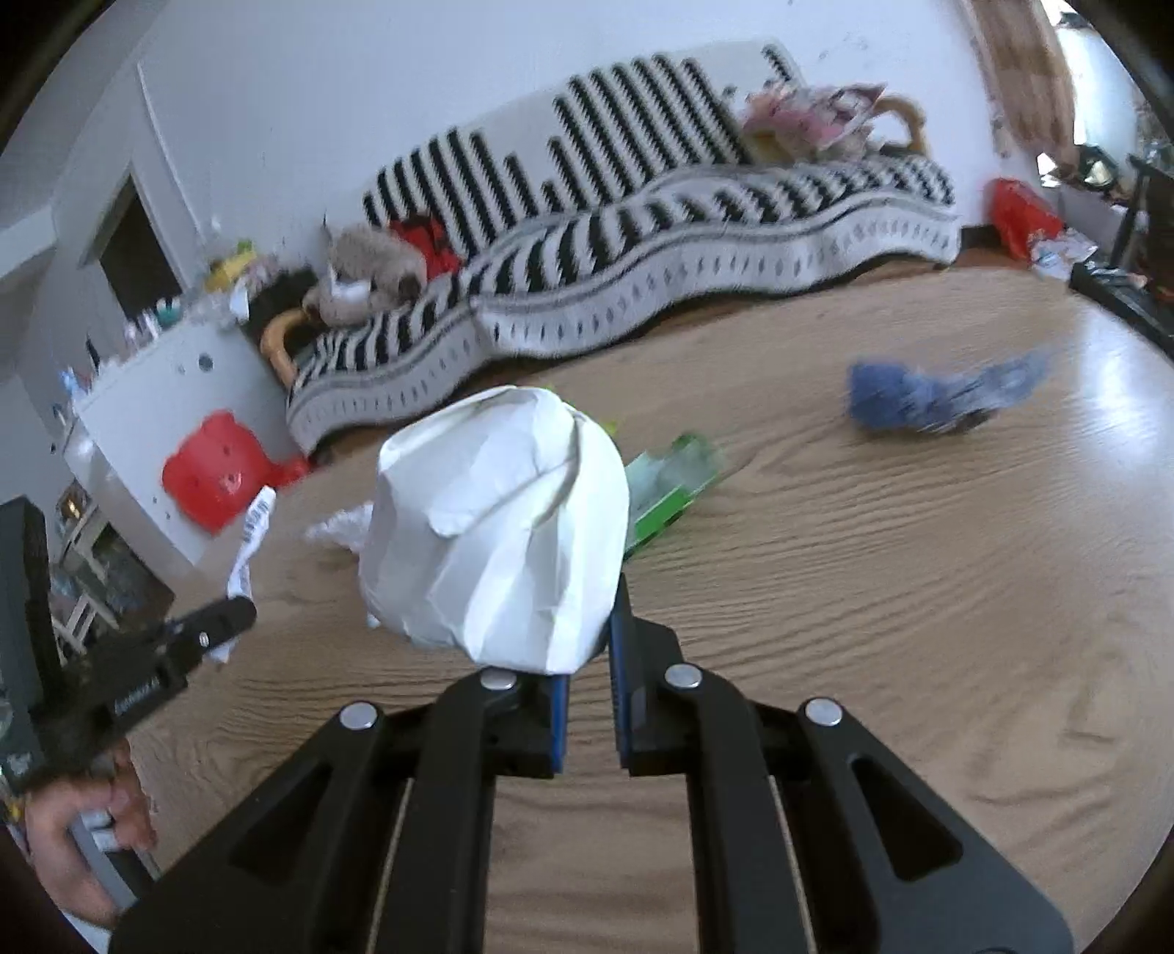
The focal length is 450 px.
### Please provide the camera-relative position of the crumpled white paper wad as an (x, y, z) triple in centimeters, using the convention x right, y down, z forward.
(-1.7, 1.0, 8.3)

